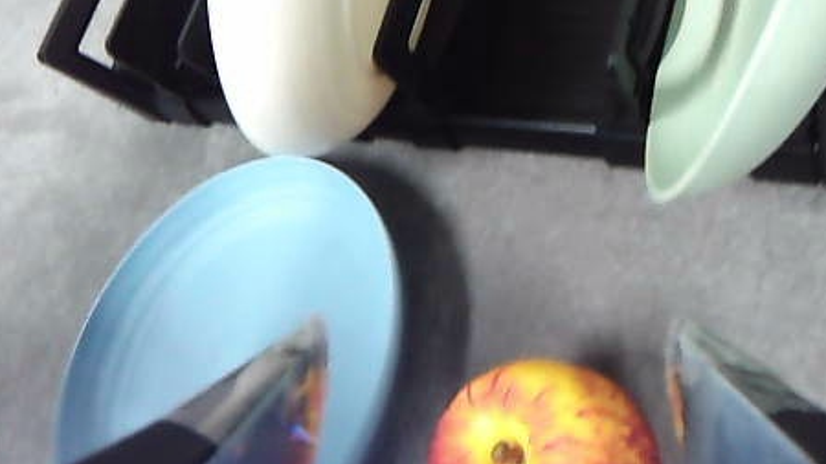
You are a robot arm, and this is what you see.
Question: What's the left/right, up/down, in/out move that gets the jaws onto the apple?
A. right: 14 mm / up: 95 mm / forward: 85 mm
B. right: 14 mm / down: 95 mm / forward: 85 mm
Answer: B

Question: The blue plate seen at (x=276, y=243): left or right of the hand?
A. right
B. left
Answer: B

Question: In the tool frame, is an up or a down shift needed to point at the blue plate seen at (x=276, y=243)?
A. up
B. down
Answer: B

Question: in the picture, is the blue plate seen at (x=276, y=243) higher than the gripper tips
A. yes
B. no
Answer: A

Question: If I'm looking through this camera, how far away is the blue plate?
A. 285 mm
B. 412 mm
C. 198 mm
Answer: B

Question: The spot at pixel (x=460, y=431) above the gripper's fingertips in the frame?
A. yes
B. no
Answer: B

